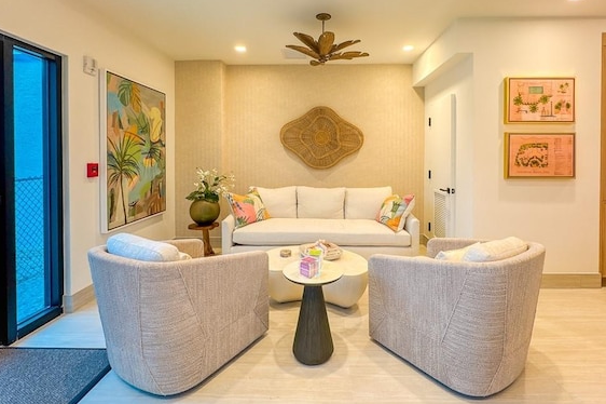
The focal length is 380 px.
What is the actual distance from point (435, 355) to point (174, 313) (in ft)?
4.67

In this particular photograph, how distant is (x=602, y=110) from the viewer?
12.1 feet

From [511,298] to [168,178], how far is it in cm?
454

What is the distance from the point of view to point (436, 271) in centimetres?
206

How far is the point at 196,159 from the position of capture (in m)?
5.49

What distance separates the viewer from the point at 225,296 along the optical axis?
222cm

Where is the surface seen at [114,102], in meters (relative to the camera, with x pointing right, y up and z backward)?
(-1.84, 0.98, -3.78)

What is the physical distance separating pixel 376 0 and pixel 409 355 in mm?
2846

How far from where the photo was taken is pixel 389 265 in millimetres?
2350

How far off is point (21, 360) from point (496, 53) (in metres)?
4.56

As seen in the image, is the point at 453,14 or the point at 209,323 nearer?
the point at 209,323

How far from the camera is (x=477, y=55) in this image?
372cm

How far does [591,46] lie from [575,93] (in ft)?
1.53

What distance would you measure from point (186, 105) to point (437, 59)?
3367mm

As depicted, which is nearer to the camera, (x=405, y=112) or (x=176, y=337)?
(x=176, y=337)

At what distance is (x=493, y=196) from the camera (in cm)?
378

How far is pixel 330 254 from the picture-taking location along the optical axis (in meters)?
3.22

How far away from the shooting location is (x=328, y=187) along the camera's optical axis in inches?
224

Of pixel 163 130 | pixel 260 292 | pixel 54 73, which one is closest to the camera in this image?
pixel 260 292

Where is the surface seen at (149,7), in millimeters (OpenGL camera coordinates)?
(-1382, 1750, -3479)

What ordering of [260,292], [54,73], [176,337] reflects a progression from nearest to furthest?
[176,337] → [260,292] → [54,73]

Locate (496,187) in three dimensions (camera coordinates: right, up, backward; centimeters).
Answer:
(191, 14, -377)

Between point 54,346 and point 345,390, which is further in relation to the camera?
point 54,346
